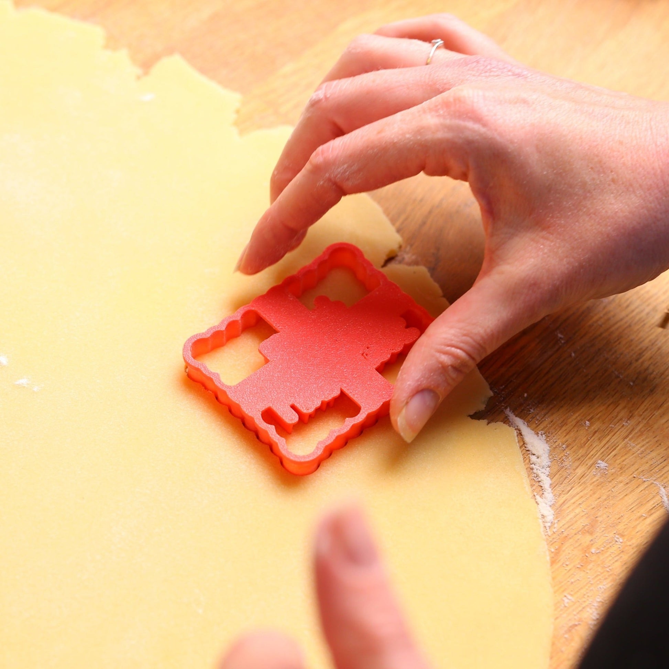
I'd like the distance from the camera to the plastic cookie cutter at (314, 355).
265 millimetres

Range to point (267, 105)?
336 millimetres

I'd like the distance from the camera to point (226, 473).
253 millimetres

Report the depth value at point (357, 212).
308 millimetres

Camera-to-point (240, 455) range?
255 millimetres

what's the real distance the plastic cookie cutter at (314, 355) to point (357, 212)
63 millimetres

Kindly provide the distance between point (240, 455) and point (267, 105).
136 millimetres

